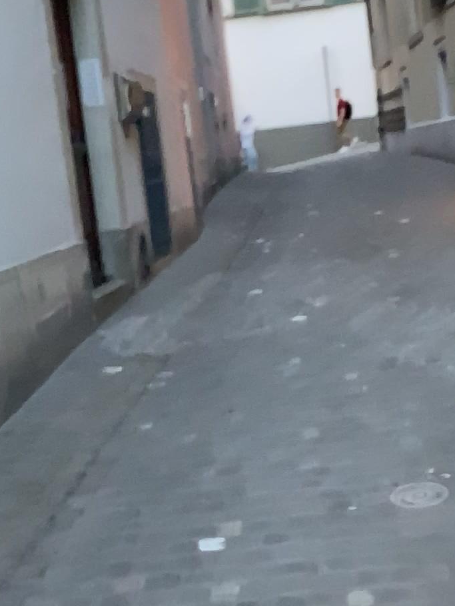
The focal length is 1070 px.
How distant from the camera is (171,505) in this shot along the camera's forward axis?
3.64 m

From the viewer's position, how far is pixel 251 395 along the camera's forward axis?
4.72 metres

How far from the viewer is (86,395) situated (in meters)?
4.98

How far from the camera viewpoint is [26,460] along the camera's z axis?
423 cm

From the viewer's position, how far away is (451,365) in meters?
4.75

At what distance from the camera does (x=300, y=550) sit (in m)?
3.17
